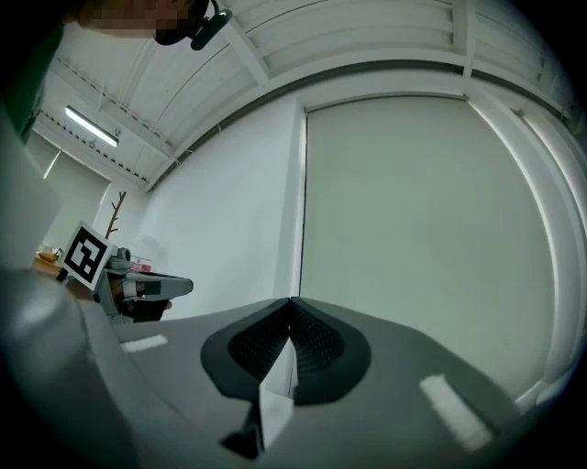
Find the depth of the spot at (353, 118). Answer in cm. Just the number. 78.9
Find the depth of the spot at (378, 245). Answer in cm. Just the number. 47.3
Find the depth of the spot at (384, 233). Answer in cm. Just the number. 47.9
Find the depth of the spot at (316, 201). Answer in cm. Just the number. 65.0
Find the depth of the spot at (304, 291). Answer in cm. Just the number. 51.4
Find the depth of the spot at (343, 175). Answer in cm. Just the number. 64.7
